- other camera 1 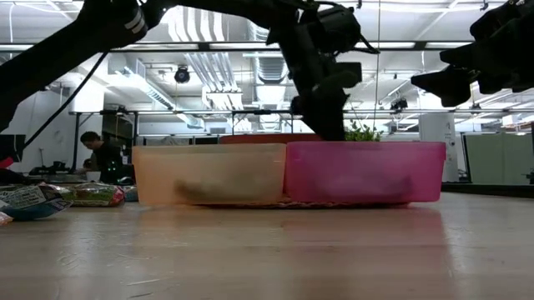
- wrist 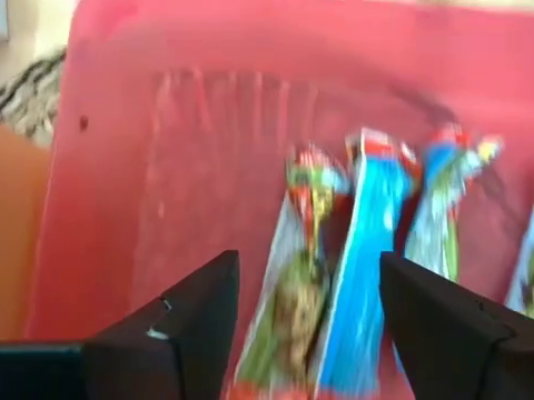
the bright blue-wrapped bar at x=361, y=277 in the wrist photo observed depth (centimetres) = 17.2
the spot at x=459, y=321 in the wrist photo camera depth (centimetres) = 6.5
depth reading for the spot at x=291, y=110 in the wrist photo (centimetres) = 20.8
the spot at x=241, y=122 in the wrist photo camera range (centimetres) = 20.7
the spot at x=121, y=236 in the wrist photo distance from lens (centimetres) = 20.6
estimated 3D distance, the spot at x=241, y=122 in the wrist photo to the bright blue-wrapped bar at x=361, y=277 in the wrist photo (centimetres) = 10.7
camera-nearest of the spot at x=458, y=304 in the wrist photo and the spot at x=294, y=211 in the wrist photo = spot at x=458, y=304 in the wrist photo
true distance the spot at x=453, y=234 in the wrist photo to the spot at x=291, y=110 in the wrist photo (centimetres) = 10.9
